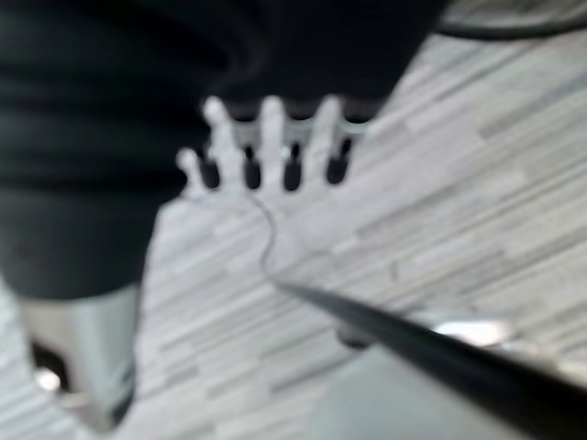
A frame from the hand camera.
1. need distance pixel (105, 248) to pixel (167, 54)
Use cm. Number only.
4.3
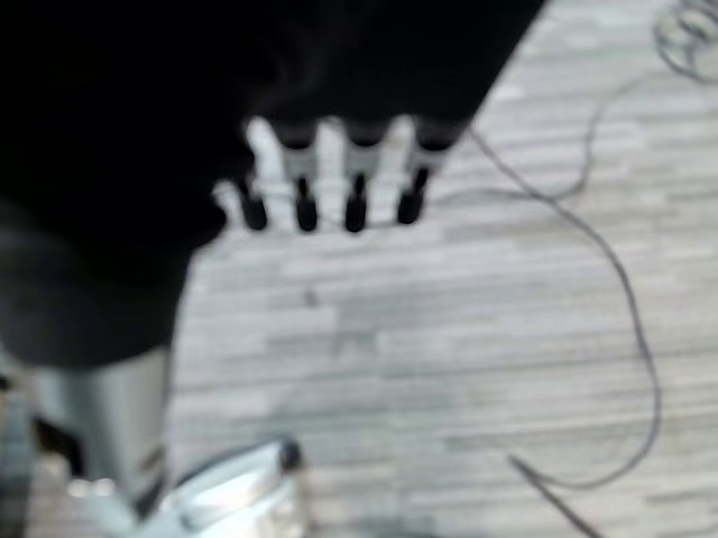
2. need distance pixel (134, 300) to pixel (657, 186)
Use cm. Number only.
67.6
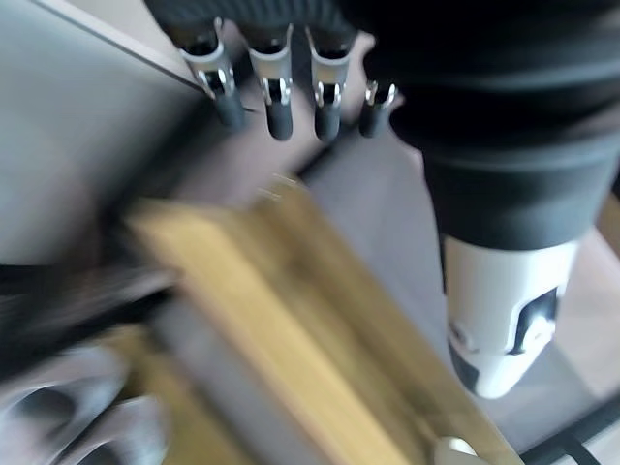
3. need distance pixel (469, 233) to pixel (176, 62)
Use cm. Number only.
31.4
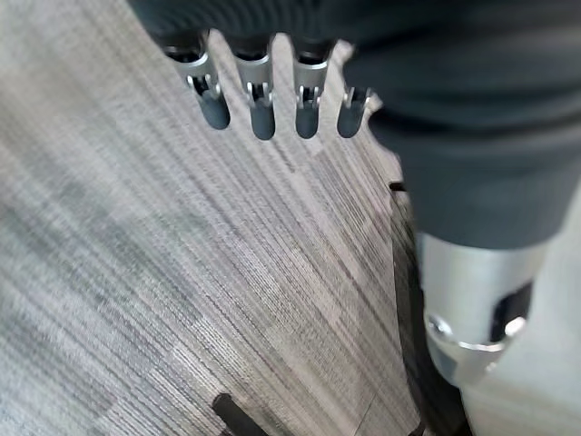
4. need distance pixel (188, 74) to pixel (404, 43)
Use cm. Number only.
9.1
